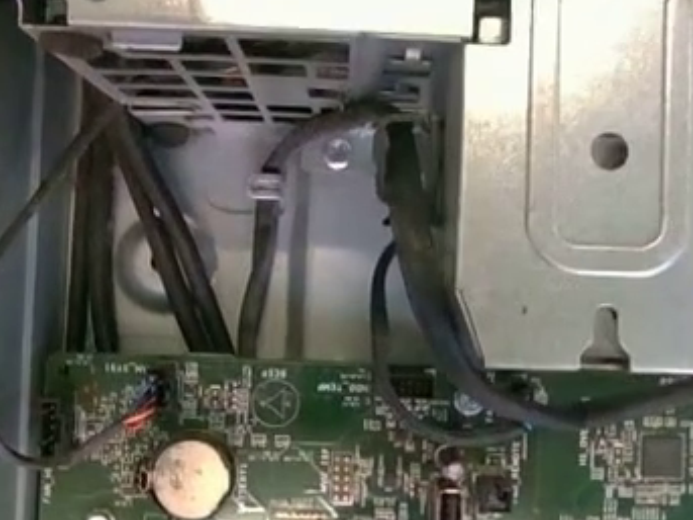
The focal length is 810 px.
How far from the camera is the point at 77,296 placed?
222 millimetres

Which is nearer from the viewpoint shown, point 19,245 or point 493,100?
point 493,100

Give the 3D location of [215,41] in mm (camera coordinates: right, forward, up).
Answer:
(-23, 139, 38)

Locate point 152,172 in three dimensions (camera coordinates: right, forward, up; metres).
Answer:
(-0.052, 0.215, 0.023)

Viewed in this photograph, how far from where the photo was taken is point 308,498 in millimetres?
209

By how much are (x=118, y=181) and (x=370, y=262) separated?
0.074 metres

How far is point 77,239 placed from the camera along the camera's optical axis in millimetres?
223

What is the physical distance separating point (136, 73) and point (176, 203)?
5.7 cm

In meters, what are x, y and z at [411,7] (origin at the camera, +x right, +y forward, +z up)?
(0.011, 0.131, 0.041)

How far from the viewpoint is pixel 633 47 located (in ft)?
0.423

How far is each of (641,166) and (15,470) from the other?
0.162 metres

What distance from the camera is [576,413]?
0.638ft

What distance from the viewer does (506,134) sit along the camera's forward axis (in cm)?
12.9

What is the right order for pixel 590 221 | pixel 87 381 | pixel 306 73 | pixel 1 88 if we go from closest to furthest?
1. pixel 590 221
2. pixel 306 73
3. pixel 1 88
4. pixel 87 381

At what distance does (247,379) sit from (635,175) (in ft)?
0.386

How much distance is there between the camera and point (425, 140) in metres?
0.151

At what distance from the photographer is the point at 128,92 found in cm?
18.2

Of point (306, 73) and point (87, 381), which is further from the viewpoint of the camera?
point (87, 381)

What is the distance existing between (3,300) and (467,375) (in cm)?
11.0

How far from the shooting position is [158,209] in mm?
216

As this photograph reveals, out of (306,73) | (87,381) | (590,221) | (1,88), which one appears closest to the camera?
(590,221)

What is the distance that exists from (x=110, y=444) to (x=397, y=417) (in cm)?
7.5

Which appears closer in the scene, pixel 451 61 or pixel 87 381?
pixel 451 61
